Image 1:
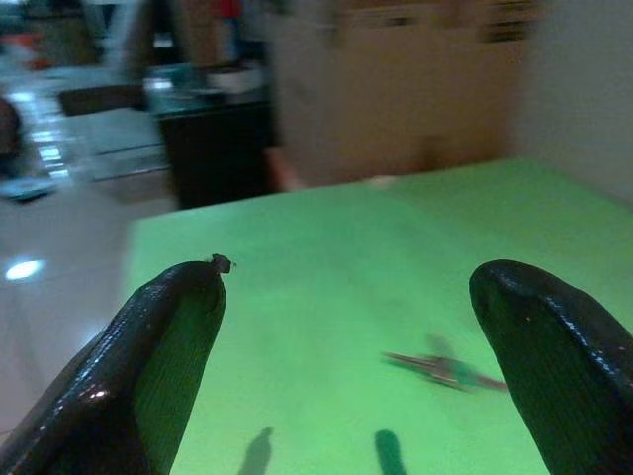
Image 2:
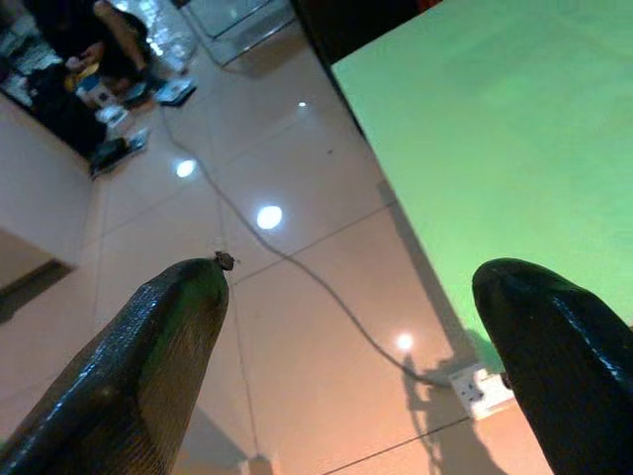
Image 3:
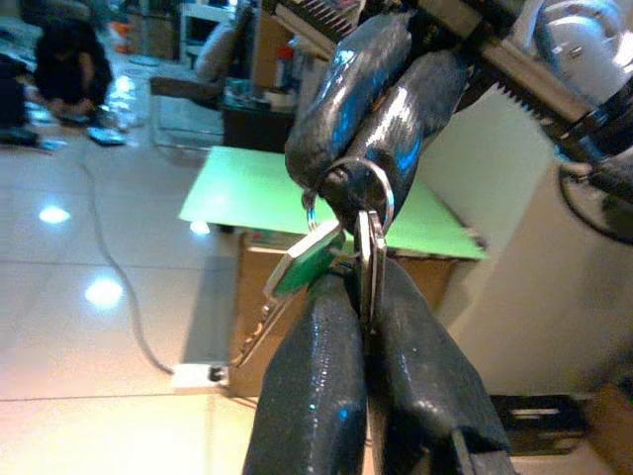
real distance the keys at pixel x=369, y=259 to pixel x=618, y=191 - 6 in
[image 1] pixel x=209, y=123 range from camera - 33 in
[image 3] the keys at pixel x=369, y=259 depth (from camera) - 3 in
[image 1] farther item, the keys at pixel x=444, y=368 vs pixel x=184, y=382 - the keys at pixel x=444, y=368
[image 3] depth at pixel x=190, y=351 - 43 in
